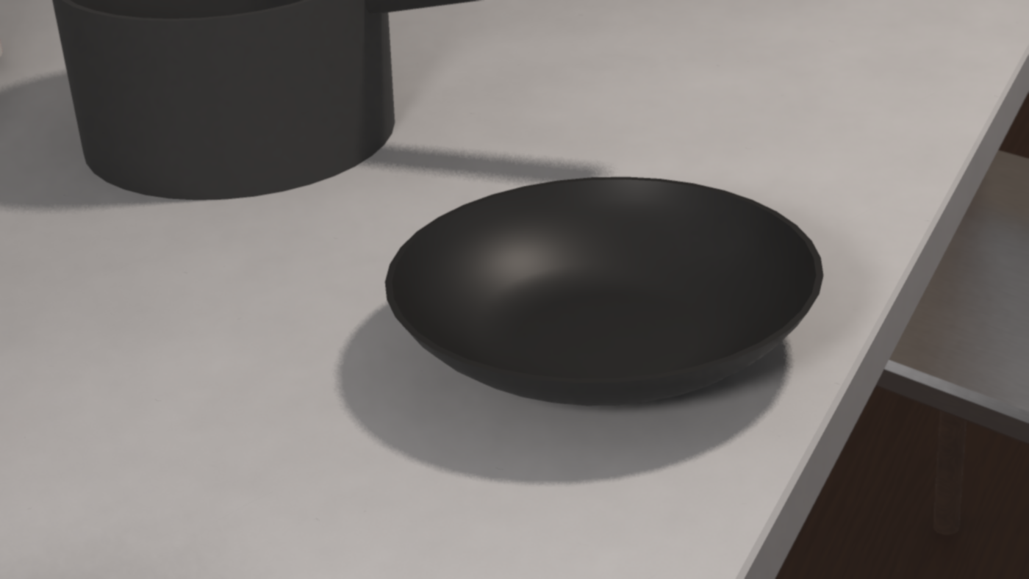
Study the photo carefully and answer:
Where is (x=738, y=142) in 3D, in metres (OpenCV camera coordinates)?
(0.114, -0.075, 0.999)

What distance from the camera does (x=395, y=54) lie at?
113.3 centimetres

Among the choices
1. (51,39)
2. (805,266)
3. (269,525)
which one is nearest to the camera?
(269,525)

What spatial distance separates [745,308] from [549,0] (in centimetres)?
42.1

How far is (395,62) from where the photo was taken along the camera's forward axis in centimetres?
112.1

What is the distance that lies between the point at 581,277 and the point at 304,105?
183mm

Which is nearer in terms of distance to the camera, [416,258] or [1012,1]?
[416,258]

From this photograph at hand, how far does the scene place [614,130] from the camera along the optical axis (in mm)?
1021

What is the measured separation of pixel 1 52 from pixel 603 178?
0.438m

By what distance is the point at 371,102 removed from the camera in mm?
998

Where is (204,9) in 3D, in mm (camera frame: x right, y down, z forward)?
(-172, -156, 1093)

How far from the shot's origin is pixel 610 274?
2.851 ft

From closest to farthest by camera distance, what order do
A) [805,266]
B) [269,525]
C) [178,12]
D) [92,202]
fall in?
1. [269,525]
2. [805,266]
3. [92,202]
4. [178,12]

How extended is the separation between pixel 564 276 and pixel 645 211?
0.159 feet

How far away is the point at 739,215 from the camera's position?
2.818 ft

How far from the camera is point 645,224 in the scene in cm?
87.8

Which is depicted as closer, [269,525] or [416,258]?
[269,525]

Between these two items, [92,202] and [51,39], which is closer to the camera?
[92,202]

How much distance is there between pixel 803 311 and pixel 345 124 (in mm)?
305

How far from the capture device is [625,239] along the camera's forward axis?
2.879 ft

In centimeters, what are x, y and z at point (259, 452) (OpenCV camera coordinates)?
(-9.9, 6.4, 76.7)

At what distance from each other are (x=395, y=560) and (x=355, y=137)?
1.122ft

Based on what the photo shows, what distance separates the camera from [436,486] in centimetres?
74.0
